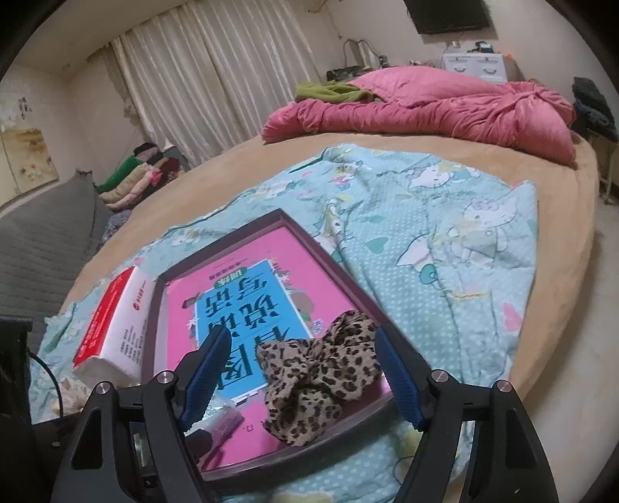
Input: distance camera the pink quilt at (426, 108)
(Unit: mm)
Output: It's 460 millimeters away.
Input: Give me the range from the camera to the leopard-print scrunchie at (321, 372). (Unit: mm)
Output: 139 millimeters.
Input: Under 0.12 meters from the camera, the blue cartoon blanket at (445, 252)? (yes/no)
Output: no
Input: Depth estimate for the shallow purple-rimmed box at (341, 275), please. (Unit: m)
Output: Maybe 0.217 meters.
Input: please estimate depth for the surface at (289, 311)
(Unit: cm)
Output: It's roughly 22.9 centimeters from the lens.
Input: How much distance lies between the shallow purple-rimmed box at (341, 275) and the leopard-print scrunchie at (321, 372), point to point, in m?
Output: Somewhere around 0.099 meters.
